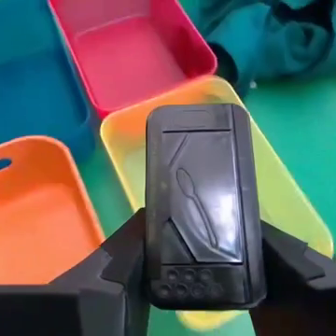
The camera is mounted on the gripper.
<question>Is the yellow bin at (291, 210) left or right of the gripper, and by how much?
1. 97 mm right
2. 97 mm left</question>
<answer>1.</answer>
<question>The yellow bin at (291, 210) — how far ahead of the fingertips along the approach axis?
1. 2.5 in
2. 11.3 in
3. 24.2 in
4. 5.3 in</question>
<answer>4.</answer>
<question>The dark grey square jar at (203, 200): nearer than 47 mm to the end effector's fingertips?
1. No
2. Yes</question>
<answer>2.</answer>
